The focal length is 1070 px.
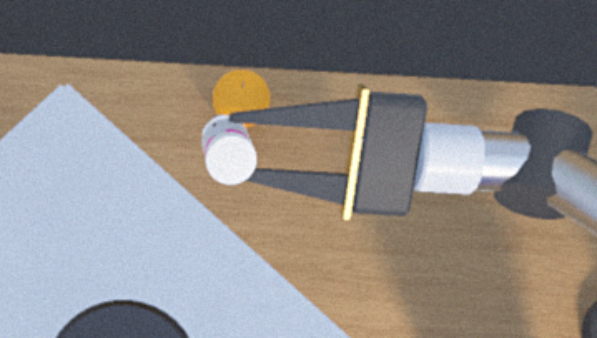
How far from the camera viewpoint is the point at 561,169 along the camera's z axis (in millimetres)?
1037

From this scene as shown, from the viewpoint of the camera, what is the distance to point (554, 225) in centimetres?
120.4

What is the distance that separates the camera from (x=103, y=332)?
495mm

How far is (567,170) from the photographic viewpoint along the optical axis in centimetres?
103.3

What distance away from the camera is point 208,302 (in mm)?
619

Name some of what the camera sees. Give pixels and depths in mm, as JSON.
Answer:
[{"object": "bottle", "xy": [228, 150], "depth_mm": 977}]

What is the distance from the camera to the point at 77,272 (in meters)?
0.617

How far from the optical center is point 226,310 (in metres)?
0.618

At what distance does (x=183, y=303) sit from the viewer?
61.7cm
